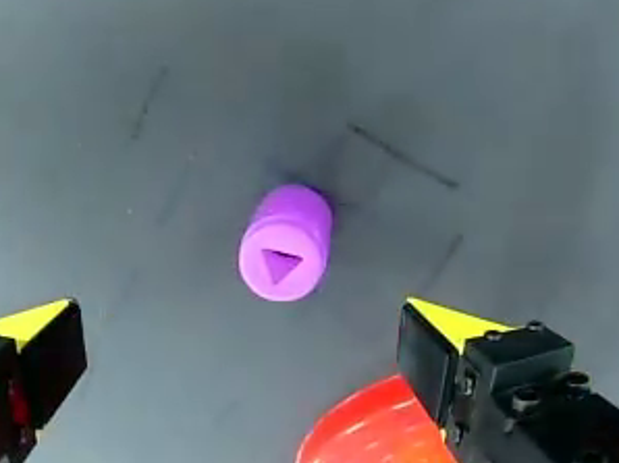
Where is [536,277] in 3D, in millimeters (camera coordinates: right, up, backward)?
(118, -28, -207)

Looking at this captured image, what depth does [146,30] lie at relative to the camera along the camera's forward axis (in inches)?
7.25

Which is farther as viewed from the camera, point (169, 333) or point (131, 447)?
point (131, 447)

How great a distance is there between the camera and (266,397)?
0.243 meters

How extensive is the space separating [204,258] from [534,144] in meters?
0.171

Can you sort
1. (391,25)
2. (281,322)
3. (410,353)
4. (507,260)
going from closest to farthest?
1. (410,353)
2. (391,25)
3. (507,260)
4. (281,322)

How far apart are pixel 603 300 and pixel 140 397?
28.3cm

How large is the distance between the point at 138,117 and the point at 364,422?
0.196 metres

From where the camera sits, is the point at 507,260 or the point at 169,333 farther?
the point at 169,333

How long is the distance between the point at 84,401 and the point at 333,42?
0.279 metres

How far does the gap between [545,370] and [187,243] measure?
7.08 inches

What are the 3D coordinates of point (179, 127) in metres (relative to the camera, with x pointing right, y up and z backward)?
(-0.061, 0.049, -0.198)

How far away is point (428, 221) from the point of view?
0.664ft

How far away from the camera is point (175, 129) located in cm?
19.9

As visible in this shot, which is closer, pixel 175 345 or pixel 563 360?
pixel 563 360

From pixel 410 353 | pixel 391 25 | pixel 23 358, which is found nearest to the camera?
pixel 23 358

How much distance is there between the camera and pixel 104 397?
260mm

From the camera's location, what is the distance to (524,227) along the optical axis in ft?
0.654

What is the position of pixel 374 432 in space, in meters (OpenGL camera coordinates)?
(0.037, -0.110, -0.220)

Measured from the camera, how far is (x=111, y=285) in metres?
0.231

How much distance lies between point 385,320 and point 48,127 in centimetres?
20.6

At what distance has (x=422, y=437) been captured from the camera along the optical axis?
21.7 cm

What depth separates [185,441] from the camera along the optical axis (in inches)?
10.37
